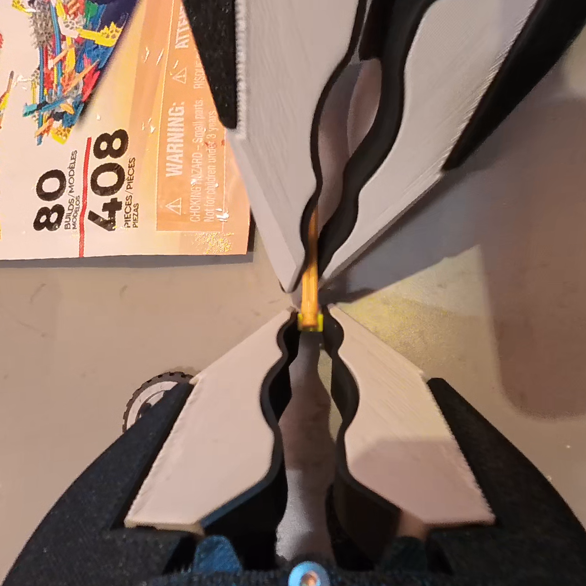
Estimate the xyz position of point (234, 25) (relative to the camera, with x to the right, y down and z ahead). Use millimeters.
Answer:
(-11, -53, 85)

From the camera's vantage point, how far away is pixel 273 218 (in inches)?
4.52

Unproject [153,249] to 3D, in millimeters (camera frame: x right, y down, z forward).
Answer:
(-63, -18, 176)

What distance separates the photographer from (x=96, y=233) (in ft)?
0.61

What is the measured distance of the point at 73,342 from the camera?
7.35 inches

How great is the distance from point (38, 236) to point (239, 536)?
19.3 cm

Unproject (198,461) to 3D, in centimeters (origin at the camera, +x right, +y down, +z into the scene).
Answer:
(-1.9, 3.4, 7.1)

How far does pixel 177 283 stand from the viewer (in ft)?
0.59

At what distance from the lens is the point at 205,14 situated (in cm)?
8.4

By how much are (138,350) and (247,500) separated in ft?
0.43

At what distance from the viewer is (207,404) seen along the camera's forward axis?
0.09 meters

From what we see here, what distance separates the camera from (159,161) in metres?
0.18

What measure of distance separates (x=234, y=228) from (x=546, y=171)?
128 mm

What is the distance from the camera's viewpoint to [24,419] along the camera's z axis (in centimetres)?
18.3

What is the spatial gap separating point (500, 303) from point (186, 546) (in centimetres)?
13.1

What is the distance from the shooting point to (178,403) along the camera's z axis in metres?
0.09
